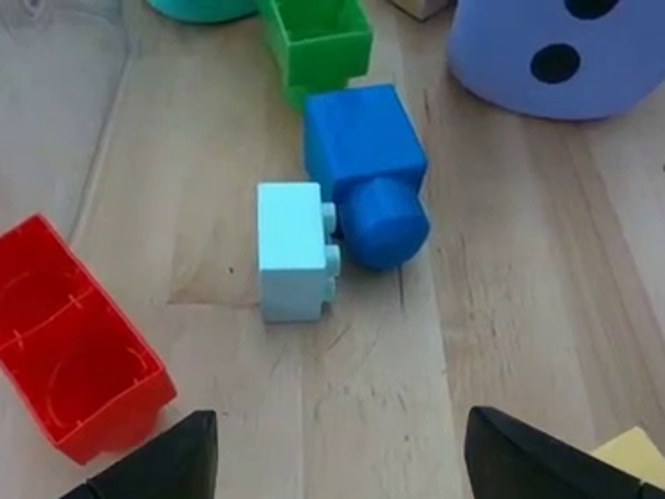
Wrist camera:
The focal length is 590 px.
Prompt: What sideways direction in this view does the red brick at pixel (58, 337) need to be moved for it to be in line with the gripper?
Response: right

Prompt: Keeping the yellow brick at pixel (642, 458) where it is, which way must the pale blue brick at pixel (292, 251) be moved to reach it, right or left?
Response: right

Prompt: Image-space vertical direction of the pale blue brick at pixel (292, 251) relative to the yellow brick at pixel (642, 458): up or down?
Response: up

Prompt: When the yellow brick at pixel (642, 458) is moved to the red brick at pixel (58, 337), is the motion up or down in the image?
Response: up

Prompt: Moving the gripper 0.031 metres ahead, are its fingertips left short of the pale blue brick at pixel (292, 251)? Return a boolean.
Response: true

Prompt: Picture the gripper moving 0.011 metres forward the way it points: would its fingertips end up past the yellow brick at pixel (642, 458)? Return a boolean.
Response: false

